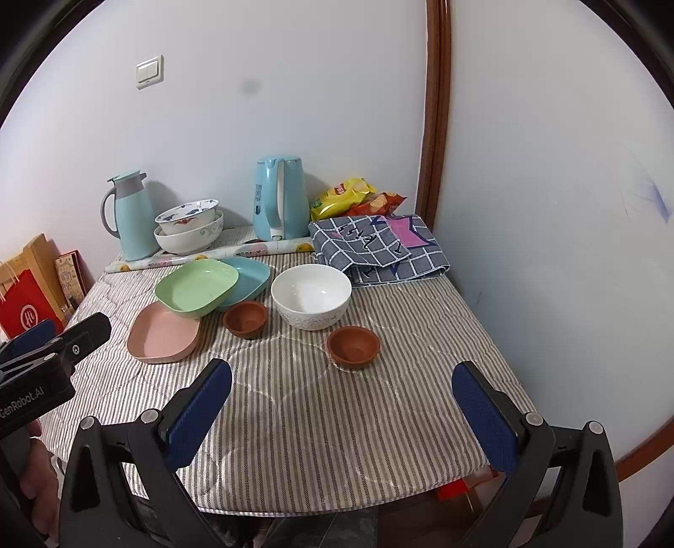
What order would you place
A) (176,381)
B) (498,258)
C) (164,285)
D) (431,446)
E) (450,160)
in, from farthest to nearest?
(450,160)
(498,258)
(164,285)
(176,381)
(431,446)

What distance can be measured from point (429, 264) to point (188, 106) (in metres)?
0.742

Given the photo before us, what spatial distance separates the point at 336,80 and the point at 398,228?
44.4 cm

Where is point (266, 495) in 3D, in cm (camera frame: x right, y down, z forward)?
(-8.0, 22.0, 19.9)

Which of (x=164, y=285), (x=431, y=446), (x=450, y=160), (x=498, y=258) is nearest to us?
(x=431, y=446)

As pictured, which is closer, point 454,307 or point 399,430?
point 399,430

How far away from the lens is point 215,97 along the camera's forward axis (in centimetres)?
49.0

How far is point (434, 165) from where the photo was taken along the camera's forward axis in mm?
674

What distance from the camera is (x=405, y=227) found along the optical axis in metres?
0.565

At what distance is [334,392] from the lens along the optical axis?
31.2 centimetres

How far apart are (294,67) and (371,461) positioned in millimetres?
822

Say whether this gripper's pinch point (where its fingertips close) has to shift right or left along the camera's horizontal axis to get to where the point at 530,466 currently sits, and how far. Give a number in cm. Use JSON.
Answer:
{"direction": "right", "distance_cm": 5.2}

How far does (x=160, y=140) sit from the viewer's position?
50.9cm

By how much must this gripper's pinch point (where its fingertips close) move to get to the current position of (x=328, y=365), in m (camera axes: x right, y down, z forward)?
(-0.020, 0.072, 0.218)

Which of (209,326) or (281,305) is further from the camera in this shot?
(209,326)

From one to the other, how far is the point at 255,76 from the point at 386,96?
36.0 centimetres

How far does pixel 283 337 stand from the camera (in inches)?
15.06

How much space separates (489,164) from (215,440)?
27.69 inches

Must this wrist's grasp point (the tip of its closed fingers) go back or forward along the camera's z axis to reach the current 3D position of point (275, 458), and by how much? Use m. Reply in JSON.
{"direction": "forward", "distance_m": 0.108}

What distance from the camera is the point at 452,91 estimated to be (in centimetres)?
51.6

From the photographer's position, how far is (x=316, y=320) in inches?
13.93

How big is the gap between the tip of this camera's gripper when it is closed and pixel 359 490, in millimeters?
197

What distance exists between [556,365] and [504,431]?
443 mm

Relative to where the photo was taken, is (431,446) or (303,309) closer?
(431,446)

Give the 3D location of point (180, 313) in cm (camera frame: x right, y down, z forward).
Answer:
(-24.3, 4.0, 33.3)

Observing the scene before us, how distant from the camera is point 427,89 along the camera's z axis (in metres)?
0.560

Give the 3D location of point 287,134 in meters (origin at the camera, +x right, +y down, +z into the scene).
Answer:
(-0.148, -0.409, 0.599)
